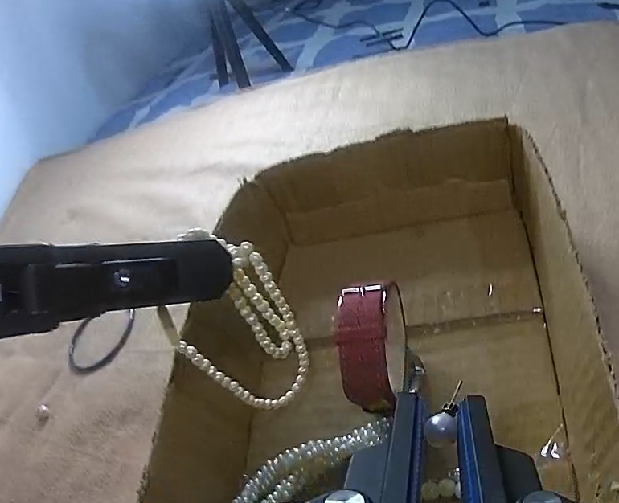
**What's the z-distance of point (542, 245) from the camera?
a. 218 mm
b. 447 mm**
a

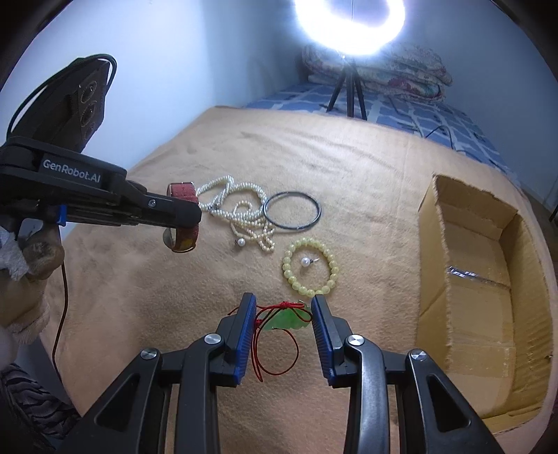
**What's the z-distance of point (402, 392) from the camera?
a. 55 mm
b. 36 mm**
a

